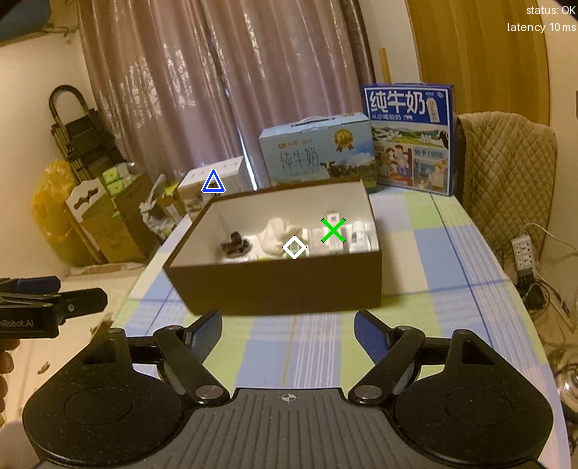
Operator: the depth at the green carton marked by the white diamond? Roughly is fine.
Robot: 483 millimeters
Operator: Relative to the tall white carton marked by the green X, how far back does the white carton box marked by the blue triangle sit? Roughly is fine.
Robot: 145 millimeters
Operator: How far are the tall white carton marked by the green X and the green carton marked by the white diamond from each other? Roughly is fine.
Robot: 97 millimeters
